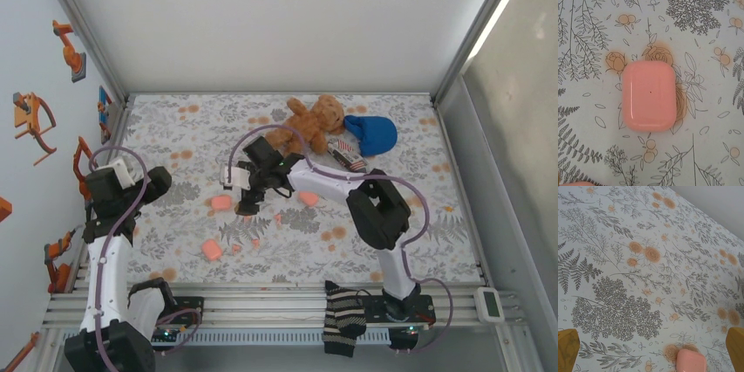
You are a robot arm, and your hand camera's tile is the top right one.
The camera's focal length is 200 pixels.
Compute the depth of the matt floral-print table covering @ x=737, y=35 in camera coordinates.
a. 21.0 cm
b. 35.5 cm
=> a. 21.0 cm
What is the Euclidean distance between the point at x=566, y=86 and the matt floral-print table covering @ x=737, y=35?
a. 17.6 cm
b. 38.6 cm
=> a. 17.6 cm
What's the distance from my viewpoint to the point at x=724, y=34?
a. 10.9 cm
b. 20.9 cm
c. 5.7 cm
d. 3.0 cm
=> b. 20.9 cm
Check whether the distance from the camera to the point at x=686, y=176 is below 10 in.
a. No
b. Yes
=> b. Yes
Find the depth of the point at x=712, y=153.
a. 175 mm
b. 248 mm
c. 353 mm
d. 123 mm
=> a. 175 mm
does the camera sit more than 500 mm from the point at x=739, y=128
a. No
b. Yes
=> a. No
